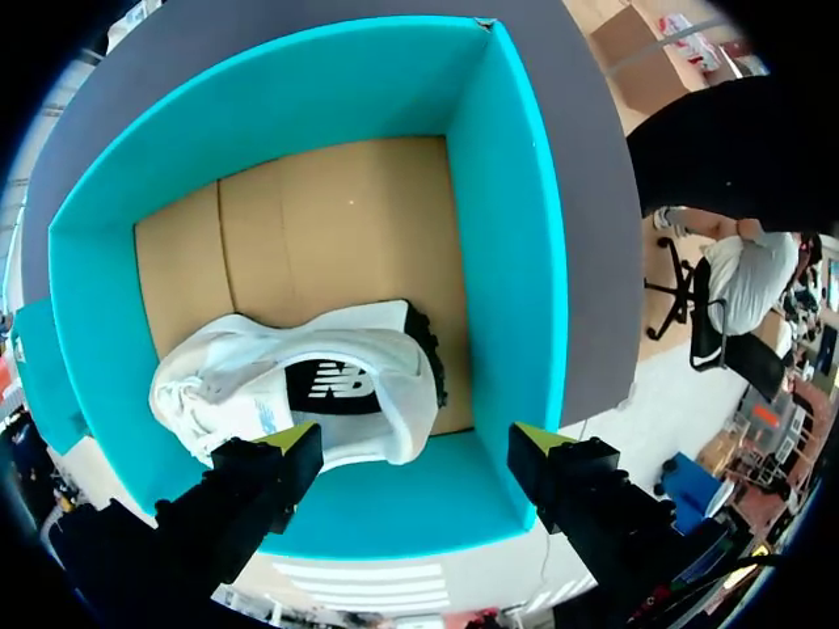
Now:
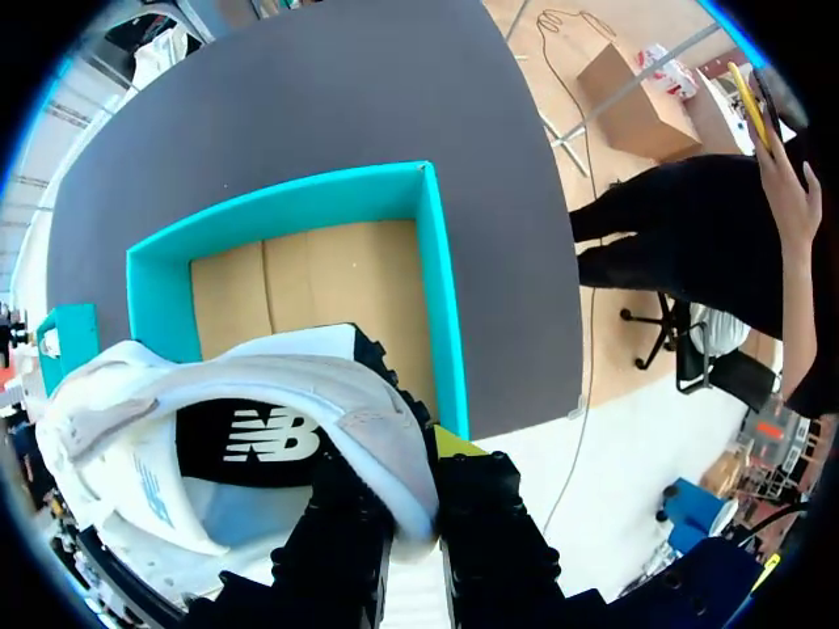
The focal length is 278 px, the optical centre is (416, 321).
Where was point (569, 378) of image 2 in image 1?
[624, 361]
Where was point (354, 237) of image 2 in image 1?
[350, 164]
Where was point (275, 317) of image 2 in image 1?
[235, 286]
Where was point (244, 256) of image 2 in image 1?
[195, 208]
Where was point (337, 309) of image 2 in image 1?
[326, 270]
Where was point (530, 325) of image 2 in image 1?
[591, 295]
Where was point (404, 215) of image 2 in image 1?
[427, 128]
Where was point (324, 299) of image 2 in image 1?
[305, 257]
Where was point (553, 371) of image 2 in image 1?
[610, 354]
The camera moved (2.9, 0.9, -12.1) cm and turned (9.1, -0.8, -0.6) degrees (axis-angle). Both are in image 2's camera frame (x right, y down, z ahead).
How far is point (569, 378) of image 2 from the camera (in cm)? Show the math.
Same point in image 1: (624, 361)
Lens distortion: too large to triangulate
Depth ≈ 38.9 cm
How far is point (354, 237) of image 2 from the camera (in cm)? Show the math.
Same point in image 1: (350, 164)
Lens distortion: too large to triangulate
Depth ≈ 33.9 cm
